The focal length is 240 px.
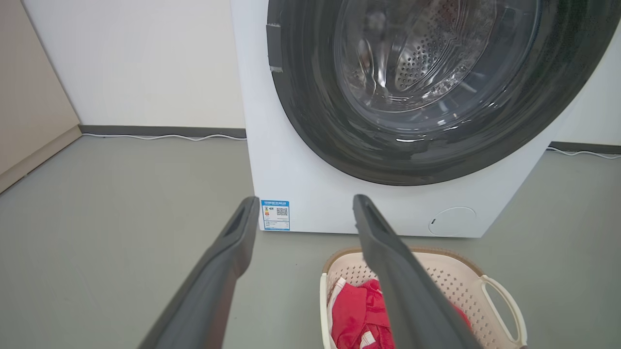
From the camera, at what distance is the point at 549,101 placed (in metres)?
0.36

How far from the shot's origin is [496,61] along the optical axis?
14.57 inches

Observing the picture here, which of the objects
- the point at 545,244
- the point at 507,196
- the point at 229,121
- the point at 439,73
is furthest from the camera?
the point at 229,121

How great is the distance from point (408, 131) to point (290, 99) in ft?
0.74

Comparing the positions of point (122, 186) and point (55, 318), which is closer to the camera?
point (55, 318)

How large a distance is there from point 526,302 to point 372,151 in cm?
51.1

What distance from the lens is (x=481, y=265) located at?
1.950ft

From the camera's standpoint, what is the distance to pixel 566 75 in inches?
13.16

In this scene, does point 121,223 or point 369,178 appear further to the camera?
point 121,223

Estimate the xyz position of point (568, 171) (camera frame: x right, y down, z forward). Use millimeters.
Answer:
(1171, -66, 1021)

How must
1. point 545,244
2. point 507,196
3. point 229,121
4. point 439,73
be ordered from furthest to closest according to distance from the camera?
point 229,121
point 545,244
point 507,196
point 439,73

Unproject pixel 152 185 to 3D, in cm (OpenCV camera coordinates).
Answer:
(-50.1, 0.0, 74.8)

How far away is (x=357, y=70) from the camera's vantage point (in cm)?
39.9

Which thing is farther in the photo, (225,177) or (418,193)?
(225,177)

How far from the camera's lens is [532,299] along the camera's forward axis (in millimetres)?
530

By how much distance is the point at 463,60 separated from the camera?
380 millimetres

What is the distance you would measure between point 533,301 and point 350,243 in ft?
1.44

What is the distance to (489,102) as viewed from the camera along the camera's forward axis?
1.315 ft

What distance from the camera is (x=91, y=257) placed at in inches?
21.10

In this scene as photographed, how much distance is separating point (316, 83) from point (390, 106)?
0.478 feet

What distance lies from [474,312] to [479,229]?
0.850 feet

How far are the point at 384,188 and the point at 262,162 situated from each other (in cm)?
27.5

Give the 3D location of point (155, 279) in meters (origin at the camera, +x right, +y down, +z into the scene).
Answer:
(-0.343, 0.209, 0.517)
